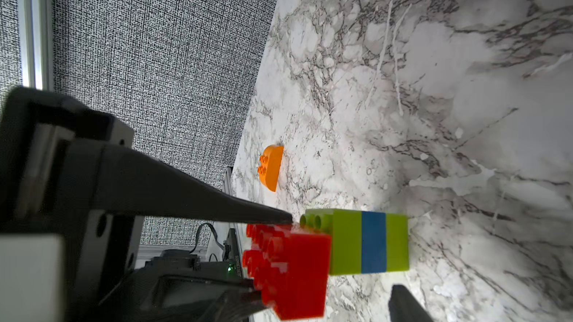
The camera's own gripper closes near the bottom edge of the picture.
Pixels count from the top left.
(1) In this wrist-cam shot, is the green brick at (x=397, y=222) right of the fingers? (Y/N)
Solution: Y
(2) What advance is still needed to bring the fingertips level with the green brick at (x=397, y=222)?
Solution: 58 mm
